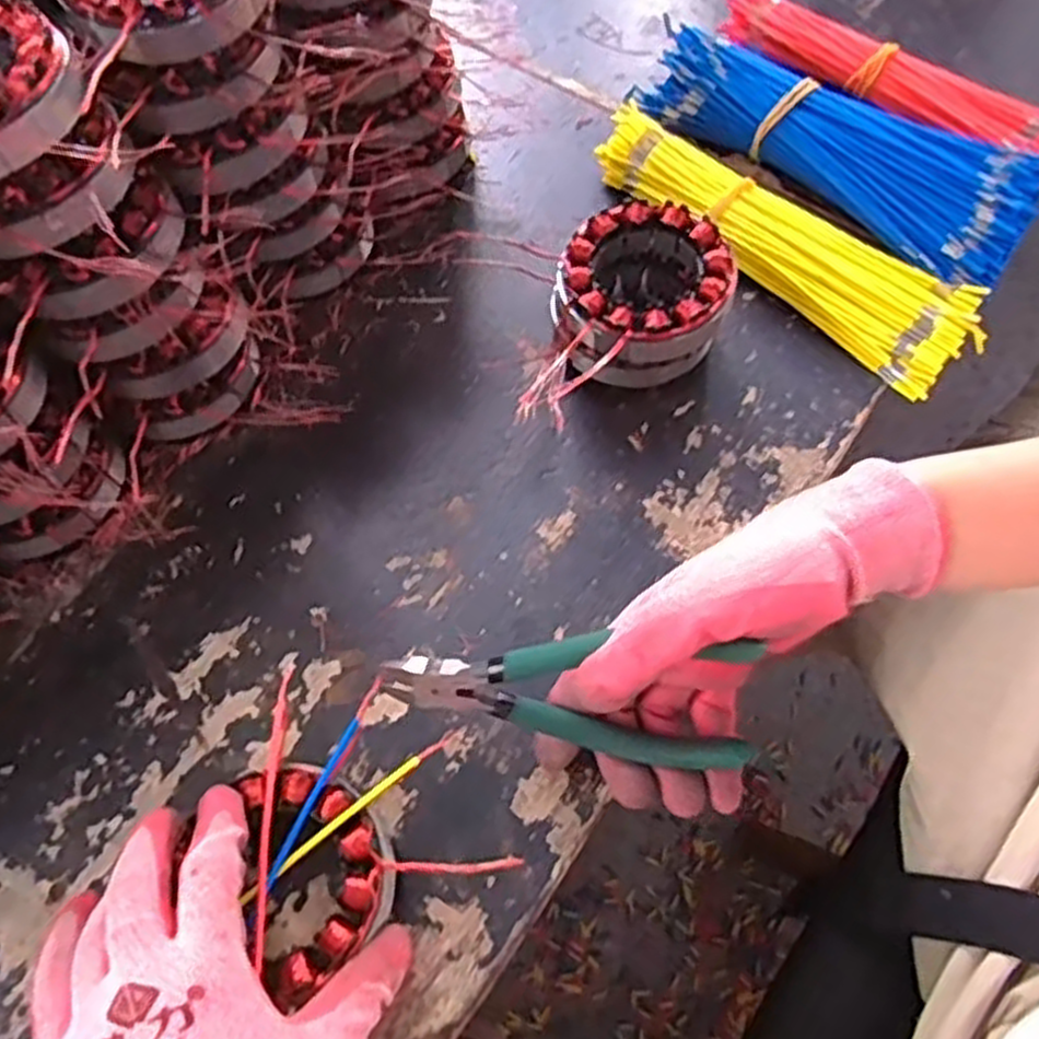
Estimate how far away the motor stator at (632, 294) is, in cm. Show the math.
Opposite edges: (643, 200), (643, 389)
Real size: about 10.1 cm
Apparent size = 389 - 200 = 189 px
Focal length: about 870 px
Depth = focal length * real size / apparent size = 870 * 10.1 / 189 = 46.5 cm
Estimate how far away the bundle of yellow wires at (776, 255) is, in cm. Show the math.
Opposite edges: (595, 148), (982, 351)
Real size: about 25.6 cm
Apparent size = sqrt((982 - 595)^2 + (351 - 148)^2) = 437 px
Depth = focal length * real size / apparent size = 870 * 25.6 / 437 = 51.0 cm
